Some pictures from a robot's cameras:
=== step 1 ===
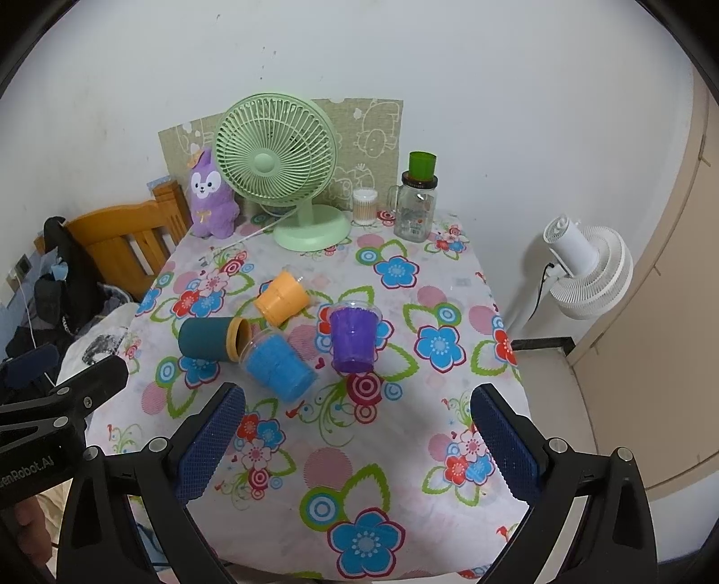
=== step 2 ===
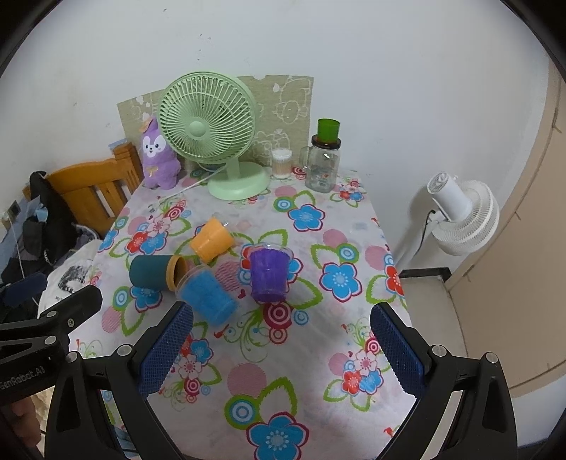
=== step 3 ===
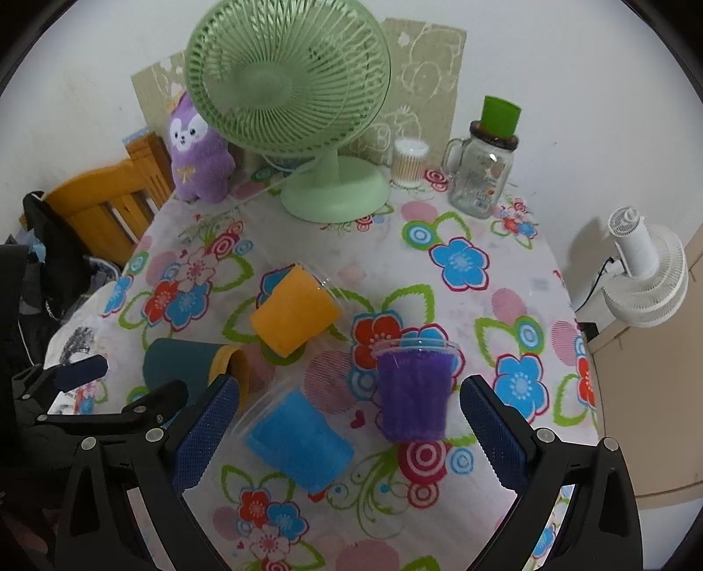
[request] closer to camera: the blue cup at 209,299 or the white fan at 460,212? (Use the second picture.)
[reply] The blue cup, it seems.
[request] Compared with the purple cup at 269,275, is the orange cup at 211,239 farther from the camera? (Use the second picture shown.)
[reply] yep
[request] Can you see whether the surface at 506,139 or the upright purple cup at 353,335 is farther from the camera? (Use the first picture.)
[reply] The surface at 506,139 is more distant.
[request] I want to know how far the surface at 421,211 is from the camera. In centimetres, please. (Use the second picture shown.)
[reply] Close to 78.9 centimetres.
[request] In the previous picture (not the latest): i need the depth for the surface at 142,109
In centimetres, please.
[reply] Estimated at 47.4 centimetres.
